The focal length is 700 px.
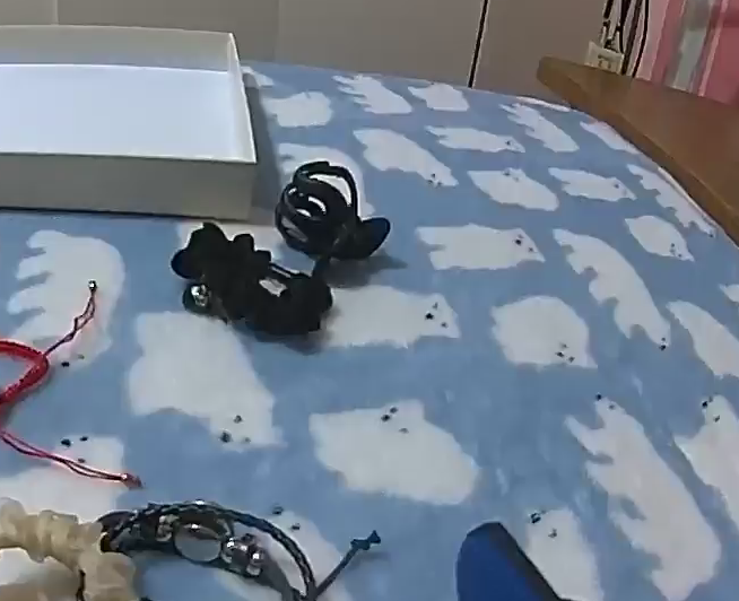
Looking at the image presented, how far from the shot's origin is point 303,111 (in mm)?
490

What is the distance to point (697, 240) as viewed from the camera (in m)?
0.470

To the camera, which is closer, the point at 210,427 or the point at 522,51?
the point at 210,427

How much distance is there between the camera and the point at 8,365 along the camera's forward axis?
23.8 cm

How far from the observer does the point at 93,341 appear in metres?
0.261

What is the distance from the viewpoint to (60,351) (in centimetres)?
25.1

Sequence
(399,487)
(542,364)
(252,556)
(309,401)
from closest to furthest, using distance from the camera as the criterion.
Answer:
(252,556) → (399,487) → (309,401) → (542,364)

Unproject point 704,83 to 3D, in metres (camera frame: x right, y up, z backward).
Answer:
(0.714, 0.430, -1.263)

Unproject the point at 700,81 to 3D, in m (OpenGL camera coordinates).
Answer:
(0.708, 0.434, -1.273)

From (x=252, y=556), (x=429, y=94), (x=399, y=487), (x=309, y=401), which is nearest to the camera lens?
(x=252, y=556)

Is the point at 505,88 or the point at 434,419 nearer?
the point at 434,419

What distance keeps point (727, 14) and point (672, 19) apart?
0.526 feet

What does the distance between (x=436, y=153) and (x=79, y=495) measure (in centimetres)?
34.4

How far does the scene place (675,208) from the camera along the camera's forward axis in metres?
0.506

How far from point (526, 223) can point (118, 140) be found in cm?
25.6

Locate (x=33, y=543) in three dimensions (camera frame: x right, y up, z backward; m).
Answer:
(-0.086, -0.066, -0.160)

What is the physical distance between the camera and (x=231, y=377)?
10.40 inches

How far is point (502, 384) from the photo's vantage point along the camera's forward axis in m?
0.298

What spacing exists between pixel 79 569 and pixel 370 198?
28.2 cm

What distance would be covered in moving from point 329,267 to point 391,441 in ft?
0.355

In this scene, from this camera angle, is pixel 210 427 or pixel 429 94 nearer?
pixel 210 427

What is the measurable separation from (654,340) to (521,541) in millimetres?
167

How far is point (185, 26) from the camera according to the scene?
115.7 cm
